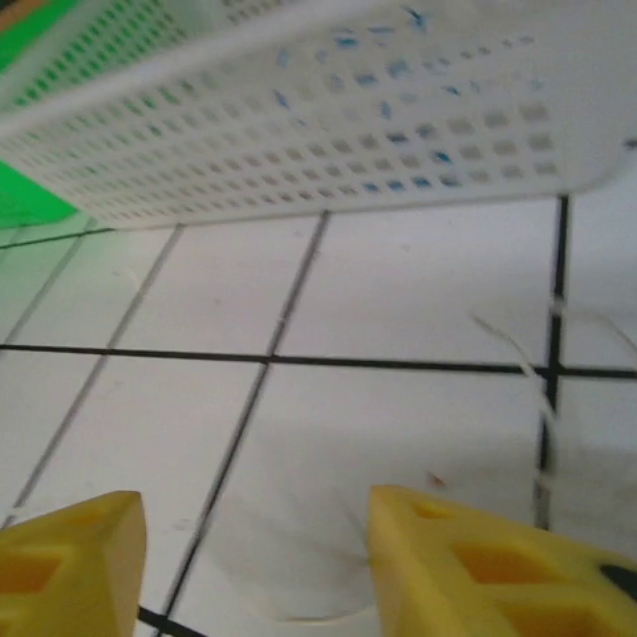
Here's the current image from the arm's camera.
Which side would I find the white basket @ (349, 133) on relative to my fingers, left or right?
Right.

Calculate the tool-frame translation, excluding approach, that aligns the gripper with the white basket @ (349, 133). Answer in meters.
Right by 0.035 meters / up by 0.050 meters.

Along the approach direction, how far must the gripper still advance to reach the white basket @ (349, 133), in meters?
0.128 meters.

